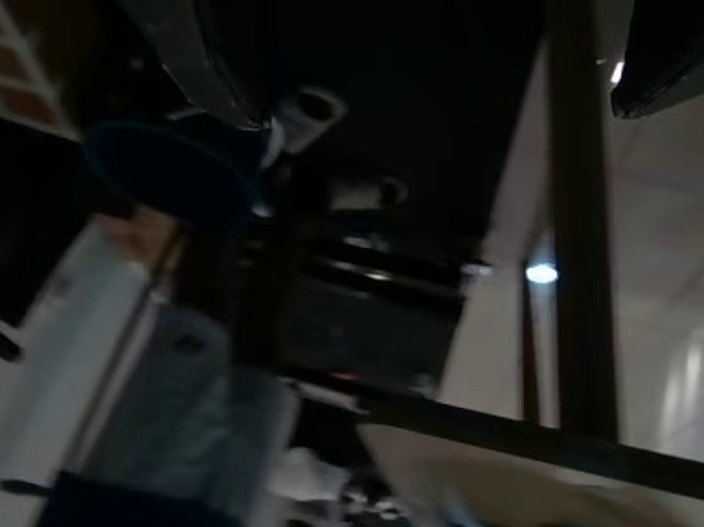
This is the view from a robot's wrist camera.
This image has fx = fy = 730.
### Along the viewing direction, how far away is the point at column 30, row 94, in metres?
1.073 m

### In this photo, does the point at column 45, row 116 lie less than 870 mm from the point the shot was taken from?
nope

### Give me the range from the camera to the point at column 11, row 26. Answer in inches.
37.2 in

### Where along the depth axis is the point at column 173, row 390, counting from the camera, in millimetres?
1135 mm

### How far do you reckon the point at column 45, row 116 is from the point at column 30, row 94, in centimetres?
5.3 cm

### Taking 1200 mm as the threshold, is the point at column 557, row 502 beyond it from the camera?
nope

